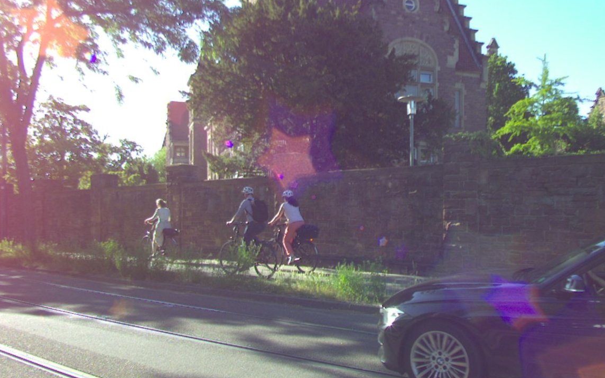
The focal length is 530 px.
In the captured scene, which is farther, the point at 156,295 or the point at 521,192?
the point at 156,295

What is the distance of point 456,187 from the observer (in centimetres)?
1032

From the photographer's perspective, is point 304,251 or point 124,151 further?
point 124,151

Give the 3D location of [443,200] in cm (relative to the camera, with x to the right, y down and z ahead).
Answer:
(289, 24, 1059)

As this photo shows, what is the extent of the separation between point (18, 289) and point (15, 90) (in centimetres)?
641

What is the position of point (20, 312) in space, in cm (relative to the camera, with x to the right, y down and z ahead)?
(-456, 196, 879)

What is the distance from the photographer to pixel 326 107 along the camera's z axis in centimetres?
2017

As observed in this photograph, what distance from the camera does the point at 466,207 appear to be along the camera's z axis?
10159mm

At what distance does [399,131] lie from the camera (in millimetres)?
18972

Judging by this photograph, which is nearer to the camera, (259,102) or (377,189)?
(377,189)

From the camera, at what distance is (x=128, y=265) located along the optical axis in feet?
38.3

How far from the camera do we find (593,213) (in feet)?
28.7

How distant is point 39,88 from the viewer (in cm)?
1595

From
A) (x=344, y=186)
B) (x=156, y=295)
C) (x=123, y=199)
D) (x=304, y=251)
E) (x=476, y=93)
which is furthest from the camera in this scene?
(x=476, y=93)

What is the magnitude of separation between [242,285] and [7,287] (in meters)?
5.64

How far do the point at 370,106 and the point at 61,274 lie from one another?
10.1 metres

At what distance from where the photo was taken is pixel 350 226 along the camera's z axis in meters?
12.2

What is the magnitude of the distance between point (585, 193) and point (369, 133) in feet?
33.1

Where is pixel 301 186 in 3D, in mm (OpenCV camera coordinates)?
(-2, -68, 13175)

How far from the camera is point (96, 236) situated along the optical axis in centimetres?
1973

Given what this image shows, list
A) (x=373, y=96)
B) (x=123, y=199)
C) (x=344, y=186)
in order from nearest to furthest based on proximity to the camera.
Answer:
(x=344, y=186), (x=373, y=96), (x=123, y=199)

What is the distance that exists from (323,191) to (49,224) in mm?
14633

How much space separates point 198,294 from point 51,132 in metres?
38.4
